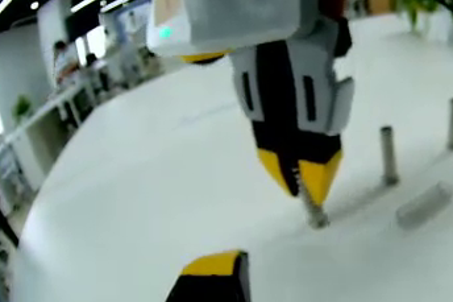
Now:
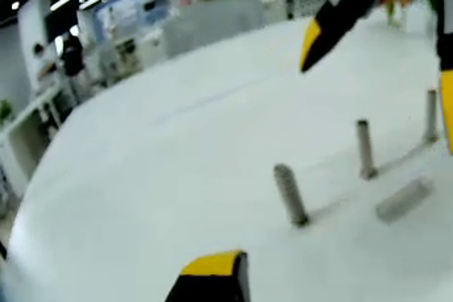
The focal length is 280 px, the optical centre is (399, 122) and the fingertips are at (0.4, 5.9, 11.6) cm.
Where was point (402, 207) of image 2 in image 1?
[422, 213]
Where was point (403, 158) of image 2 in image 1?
[425, 165]
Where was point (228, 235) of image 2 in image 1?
[240, 237]
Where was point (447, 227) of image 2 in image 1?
out of view
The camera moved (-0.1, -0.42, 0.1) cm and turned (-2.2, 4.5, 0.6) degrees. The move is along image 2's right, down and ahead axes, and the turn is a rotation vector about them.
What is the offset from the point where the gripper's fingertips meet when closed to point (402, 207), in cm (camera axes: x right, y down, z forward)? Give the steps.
Match in image 1: (422, 213)
Lens distortion: small
With the camera's turn undone = (422, 213) rotated by (2.2, -4.5, -0.6) degrees = (401, 201)
Parallax in y = 201 - 207 = -6 px, too small to triangulate
Depth ~ 22.4 cm
Right of the camera ~ 0.3 cm
Down from the camera ~ 7.0 cm
From the fingertips = (right, down, depth) - fingertips = (0.3, 7.0, 22.4) - (0.4, 5.9, 11.6) = (-0.1, 1.1, 10.8) cm
If I closed now, would that point be between the fingertips? no
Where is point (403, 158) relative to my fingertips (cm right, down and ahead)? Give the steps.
Match in image 1: (425, 165)
Lens distortion: small
With the camera's turn undone = (425, 165) rotated by (2.2, -4.5, -0.6) degrees = (403, 154)
Parallax in y = 154 - 158 = -4 px, too small to triangulate
Depth ~ 28.1 cm
Right of the camera = (x - centre x) * depth / focal length = (403 - 399) * 28.1 / 280 = 0.4 cm
Down from the camera = (y - centre y) * depth / focal length = (158 - 122) * 28.1 / 280 = 3.6 cm
From the fingertips = (right, down, depth) - fingertips = (0.4, 3.6, 28.1) - (0.4, 5.9, 11.6) = (0.0, -2.3, 16.5) cm
If I closed now, would that point be between the fingertips? no
